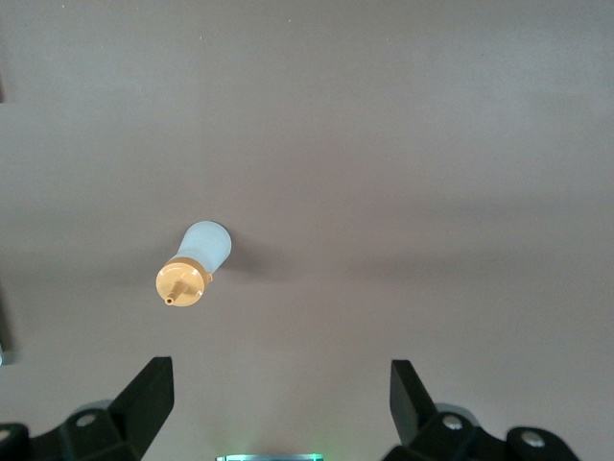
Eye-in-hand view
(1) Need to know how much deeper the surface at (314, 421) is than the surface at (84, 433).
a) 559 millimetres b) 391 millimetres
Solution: a
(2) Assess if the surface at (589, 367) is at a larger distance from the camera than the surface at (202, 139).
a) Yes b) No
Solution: a
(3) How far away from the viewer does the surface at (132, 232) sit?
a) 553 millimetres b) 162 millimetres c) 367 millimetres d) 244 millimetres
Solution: a
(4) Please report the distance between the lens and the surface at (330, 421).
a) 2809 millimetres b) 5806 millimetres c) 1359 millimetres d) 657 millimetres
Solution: d
